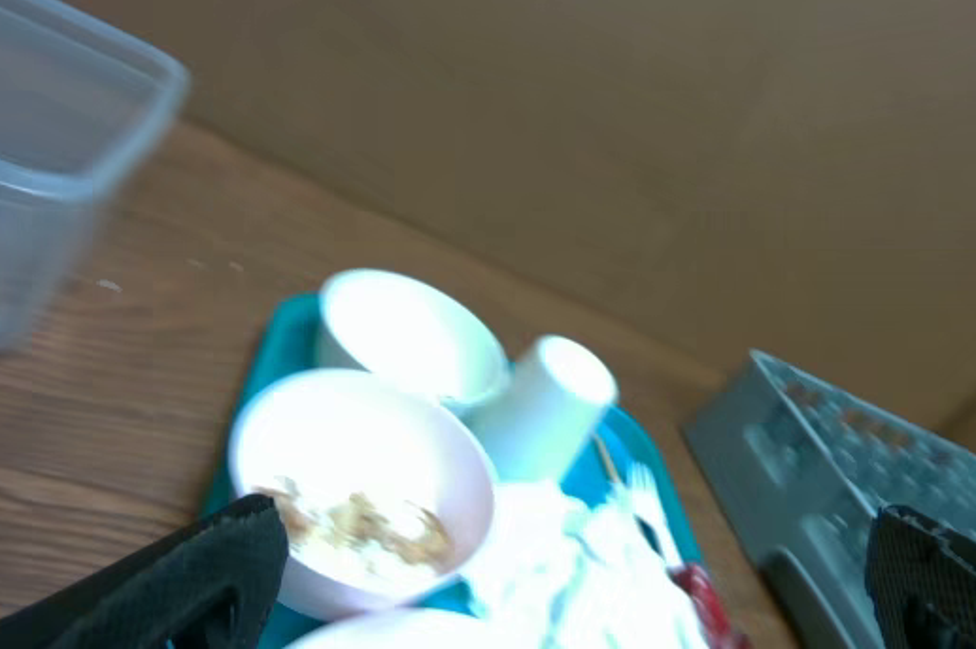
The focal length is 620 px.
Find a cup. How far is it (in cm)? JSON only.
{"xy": [535, 423], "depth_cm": 35.8}
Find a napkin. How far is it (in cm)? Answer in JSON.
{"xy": [569, 583], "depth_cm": 30.9}
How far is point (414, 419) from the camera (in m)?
0.319
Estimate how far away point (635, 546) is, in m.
0.324
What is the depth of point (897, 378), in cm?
91.8
